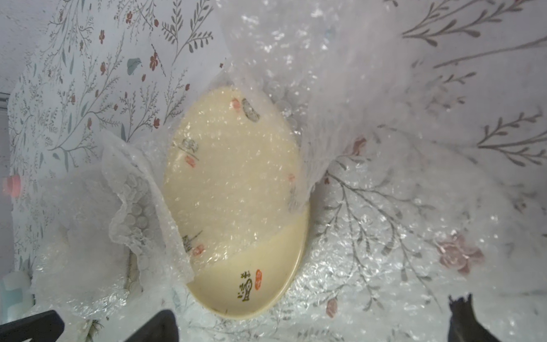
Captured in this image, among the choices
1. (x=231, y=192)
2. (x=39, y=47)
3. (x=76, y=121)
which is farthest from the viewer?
(x=39, y=47)

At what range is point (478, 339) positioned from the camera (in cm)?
7.3

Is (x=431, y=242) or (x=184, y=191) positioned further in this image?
(x=184, y=191)

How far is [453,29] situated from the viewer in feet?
0.407

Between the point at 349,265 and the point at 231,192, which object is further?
the point at 231,192

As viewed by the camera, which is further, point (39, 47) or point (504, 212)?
point (39, 47)

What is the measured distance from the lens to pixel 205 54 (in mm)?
254

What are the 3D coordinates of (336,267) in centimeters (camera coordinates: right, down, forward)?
(3.9, 5.5, 16.5)

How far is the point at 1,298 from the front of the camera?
0.560 metres

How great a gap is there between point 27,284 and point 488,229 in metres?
0.723

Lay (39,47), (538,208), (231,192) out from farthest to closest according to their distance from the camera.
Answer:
1. (39,47)
2. (231,192)
3. (538,208)

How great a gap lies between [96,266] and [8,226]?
615mm

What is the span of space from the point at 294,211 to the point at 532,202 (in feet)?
0.399

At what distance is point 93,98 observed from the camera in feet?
1.366

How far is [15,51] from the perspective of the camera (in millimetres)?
662

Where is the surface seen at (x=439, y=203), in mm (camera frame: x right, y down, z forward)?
(83, 15, 127)

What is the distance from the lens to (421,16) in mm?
134

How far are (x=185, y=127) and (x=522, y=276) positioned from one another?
0.234 meters

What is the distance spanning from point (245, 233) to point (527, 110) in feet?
0.581

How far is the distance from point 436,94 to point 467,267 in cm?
8.0

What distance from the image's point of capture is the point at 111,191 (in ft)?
0.958

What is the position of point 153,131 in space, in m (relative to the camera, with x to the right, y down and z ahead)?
(-0.121, -0.038, 0.311)

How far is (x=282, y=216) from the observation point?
18.5 cm
